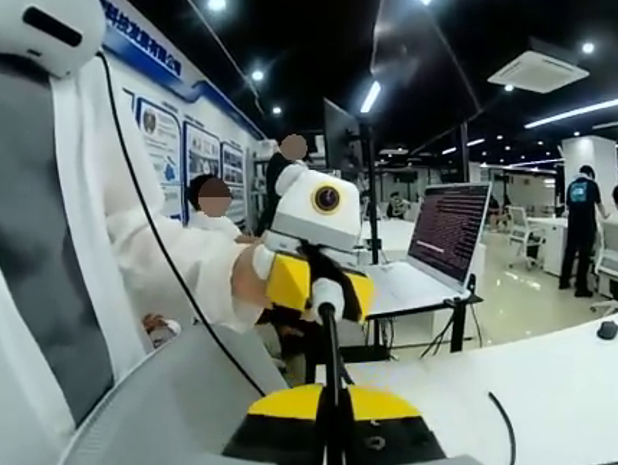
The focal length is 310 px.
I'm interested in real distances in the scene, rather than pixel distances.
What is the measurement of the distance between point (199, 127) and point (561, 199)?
604.9 cm

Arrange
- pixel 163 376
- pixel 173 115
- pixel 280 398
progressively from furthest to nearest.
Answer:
1. pixel 173 115
2. pixel 163 376
3. pixel 280 398

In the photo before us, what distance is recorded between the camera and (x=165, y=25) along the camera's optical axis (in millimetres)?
1985

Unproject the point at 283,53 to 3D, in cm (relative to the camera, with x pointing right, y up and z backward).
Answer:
(-33.2, 205.3, -306.0)

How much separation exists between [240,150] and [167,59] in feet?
6.633

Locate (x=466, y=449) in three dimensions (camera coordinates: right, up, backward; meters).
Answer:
(0.222, -0.315, -0.312)

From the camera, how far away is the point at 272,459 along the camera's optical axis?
0.059 metres

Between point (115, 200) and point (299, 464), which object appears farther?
point (115, 200)

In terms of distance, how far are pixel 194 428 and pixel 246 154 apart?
440.4cm

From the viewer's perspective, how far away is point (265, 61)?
3.186 metres

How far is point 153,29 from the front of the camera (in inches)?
73.62

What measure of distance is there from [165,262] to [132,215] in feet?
0.251

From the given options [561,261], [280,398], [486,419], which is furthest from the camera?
[561,261]

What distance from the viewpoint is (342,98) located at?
166.29 inches

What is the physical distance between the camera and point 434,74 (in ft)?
1.633

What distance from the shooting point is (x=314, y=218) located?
0.882ft

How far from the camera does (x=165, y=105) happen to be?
85.91 inches

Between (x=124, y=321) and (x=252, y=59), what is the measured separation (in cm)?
358.1

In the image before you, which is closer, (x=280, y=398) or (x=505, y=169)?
(x=280, y=398)

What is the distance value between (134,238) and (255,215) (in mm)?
4431

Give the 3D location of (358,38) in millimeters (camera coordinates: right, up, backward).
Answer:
(461, 2036, -2669)

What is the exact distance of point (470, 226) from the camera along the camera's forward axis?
1.944ft

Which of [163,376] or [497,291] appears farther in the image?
[497,291]
